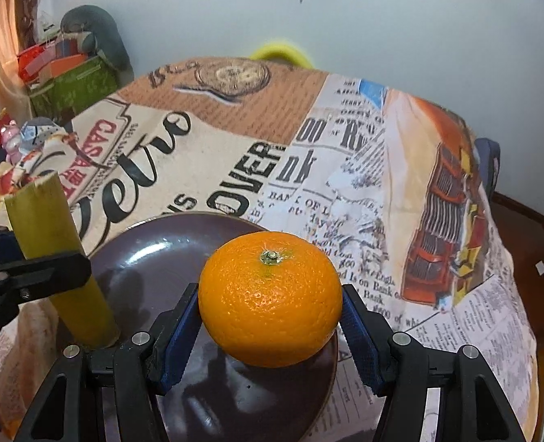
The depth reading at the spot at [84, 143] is 11.0 inches.
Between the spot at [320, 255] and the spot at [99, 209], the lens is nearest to the spot at [320, 255].
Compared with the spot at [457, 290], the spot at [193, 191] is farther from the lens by 2.8 inches.
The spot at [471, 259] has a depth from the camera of 7.9 inches.
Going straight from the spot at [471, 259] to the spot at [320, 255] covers 8.3 inches.
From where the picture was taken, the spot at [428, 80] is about 33.7 inches away.
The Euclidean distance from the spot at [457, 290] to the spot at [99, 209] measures 14.1 inches.
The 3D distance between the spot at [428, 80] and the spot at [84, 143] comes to 49.6 inches.
